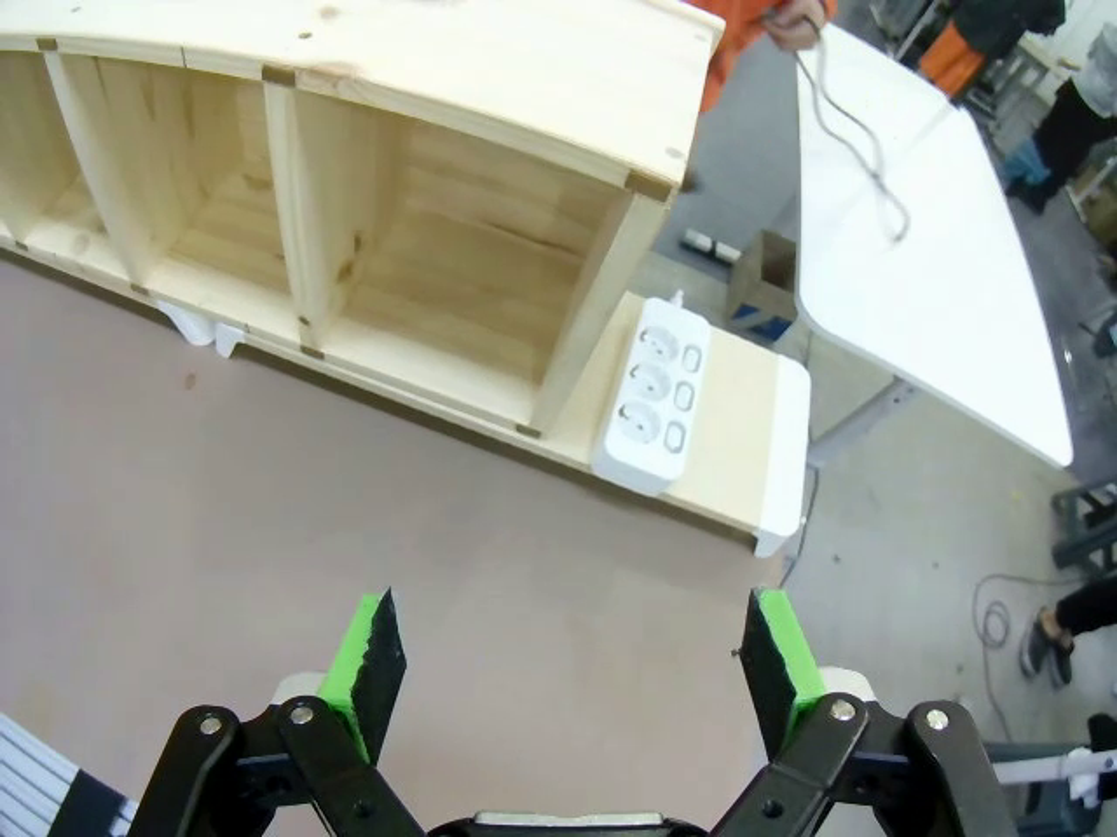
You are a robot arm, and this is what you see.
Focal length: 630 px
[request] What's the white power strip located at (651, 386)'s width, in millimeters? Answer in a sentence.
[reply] The white power strip located at (651, 386) has a width of 67 mm.
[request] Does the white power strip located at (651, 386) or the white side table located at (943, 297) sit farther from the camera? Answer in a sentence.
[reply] Out of the white power strip located at (651, 386) and the white side table located at (943, 297), the one further from the camera is the white side table.
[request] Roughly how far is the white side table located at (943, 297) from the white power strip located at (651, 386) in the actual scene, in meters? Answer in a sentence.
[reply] The distance separating the white side table located at (943, 297) and the white power strip located at (651, 386) is roughly 0.676 m.
